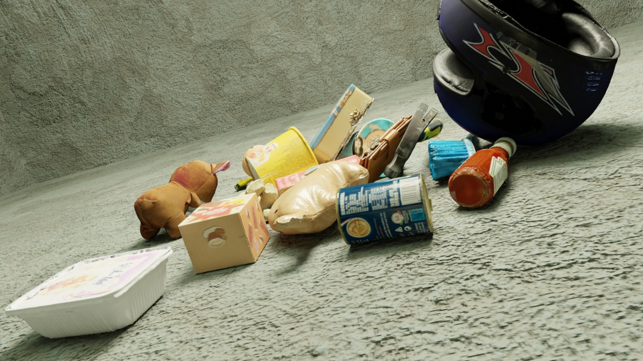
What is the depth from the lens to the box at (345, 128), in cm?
92.8
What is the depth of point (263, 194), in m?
0.75
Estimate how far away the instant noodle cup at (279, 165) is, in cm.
88.9
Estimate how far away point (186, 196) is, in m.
0.86
